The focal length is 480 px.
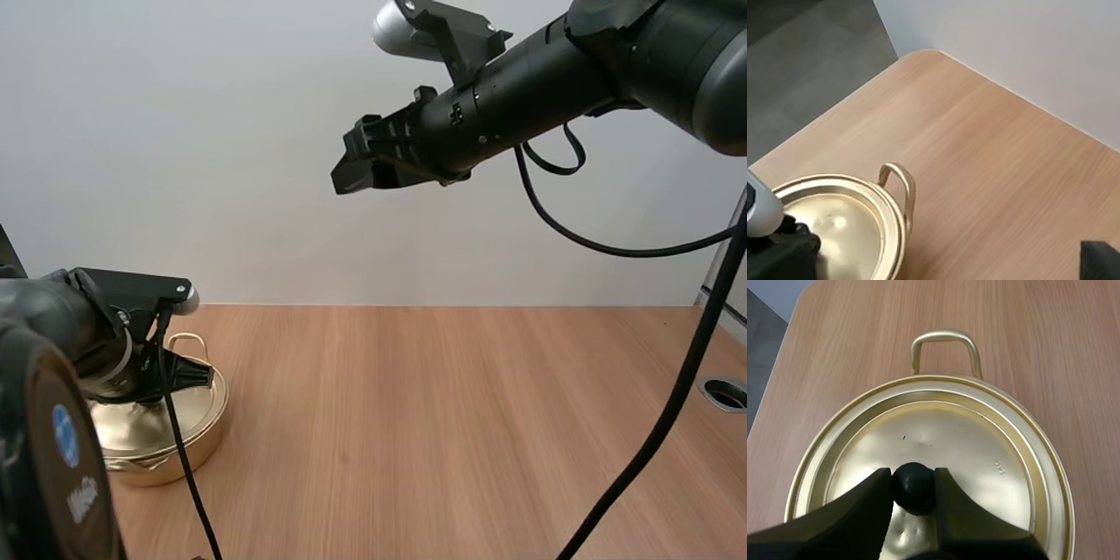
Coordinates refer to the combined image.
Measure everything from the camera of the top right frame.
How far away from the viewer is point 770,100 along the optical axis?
2057 millimetres

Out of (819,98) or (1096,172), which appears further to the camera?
(819,98)

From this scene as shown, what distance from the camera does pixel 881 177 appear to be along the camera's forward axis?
1.639ft

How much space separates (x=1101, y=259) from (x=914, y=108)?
1.862 feet

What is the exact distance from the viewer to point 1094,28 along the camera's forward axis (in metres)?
0.432

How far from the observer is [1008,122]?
0.600m

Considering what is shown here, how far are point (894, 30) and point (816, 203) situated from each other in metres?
0.403

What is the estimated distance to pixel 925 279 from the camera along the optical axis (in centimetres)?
49.1

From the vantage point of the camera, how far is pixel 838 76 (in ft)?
6.711

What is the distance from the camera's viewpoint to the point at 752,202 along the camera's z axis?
28.8cm

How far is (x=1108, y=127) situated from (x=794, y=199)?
0.343 meters

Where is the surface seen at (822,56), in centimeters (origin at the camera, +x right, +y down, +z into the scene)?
(-48.2, -37.2, 217.4)

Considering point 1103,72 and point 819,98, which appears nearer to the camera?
point 1103,72

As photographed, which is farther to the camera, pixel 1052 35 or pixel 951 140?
pixel 951 140

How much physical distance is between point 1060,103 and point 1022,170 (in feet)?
0.309

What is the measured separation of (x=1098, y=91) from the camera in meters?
0.489

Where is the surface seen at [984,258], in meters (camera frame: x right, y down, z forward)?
(0.053, 0.121, 0.487)
